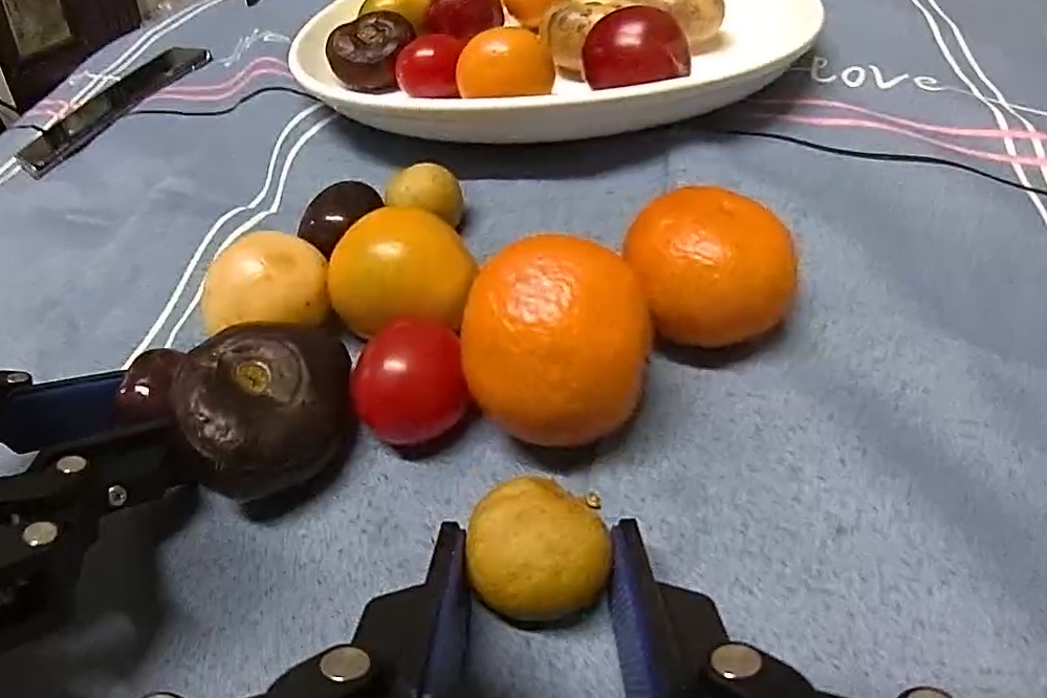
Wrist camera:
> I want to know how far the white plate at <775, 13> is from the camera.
Approx. 26.1 centimetres
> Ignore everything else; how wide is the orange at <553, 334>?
Approx. 3.8 centimetres
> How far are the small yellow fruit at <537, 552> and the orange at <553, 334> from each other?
Approx. 4.2 centimetres
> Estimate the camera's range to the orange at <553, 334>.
Approx. 12.5 centimetres
